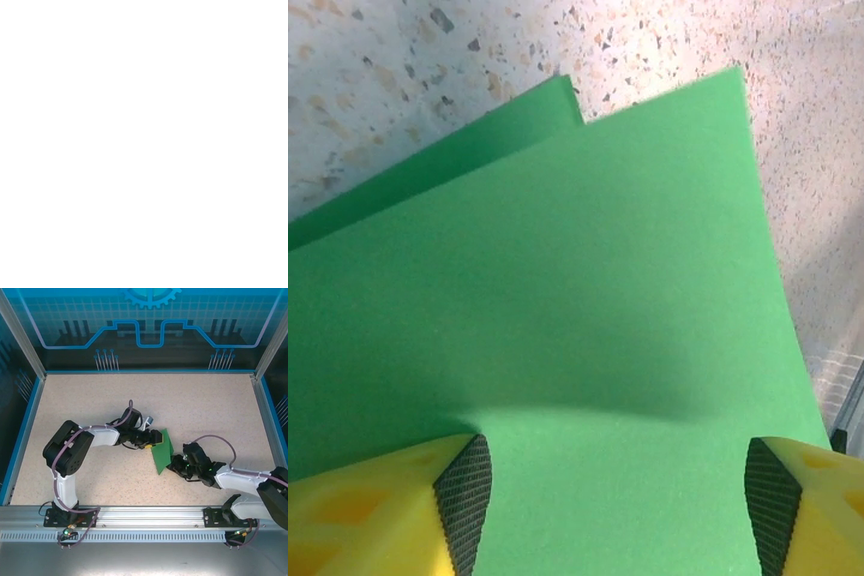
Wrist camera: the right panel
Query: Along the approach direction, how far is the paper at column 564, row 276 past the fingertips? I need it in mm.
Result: 21 mm
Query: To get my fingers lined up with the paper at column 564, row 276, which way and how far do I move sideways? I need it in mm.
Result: Left 11 mm
